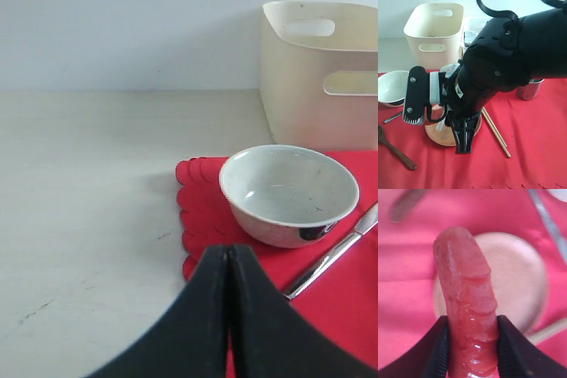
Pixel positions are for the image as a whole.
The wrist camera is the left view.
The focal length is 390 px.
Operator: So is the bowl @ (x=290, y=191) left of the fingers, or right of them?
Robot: right
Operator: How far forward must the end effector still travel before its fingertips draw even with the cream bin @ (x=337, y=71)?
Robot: around 315 millimeters
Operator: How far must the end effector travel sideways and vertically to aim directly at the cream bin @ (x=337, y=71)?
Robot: right: 115 millimeters; up: 24 millimeters
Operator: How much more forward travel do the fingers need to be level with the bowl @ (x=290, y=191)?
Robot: around 270 millimeters
